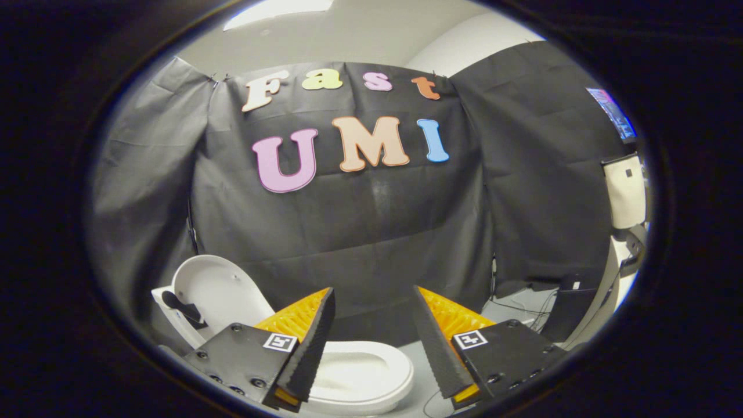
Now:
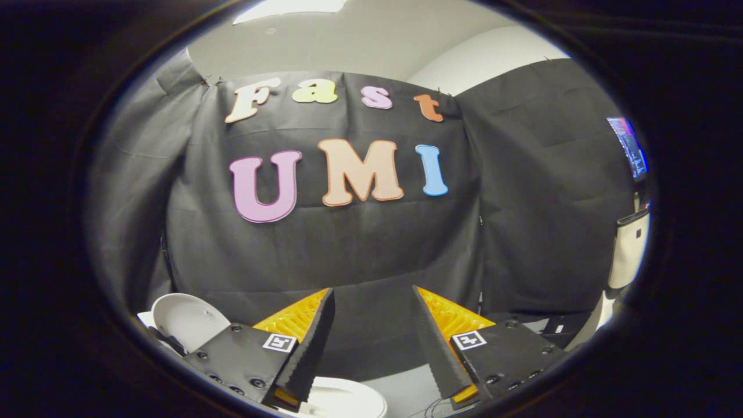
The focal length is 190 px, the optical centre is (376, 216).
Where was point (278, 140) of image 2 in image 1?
[295, 122]
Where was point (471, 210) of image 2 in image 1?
[475, 176]
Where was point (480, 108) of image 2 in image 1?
[474, 86]
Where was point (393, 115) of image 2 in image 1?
[394, 96]
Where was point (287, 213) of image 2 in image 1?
[307, 182]
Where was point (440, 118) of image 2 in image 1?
[437, 97]
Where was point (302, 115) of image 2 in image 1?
[314, 100]
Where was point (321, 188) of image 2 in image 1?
[338, 158]
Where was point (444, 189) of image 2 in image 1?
[446, 156]
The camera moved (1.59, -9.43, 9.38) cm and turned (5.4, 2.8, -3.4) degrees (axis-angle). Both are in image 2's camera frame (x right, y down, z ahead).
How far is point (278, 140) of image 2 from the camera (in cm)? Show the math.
Match in image 1: (295, 122)
Lens distortion: too large to triangulate
Depth ≈ 62.7 cm
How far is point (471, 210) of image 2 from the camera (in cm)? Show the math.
Match in image 1: (475, 176)
Lens distortion: too large to triangulate
Depth ≈ 86.7 cm
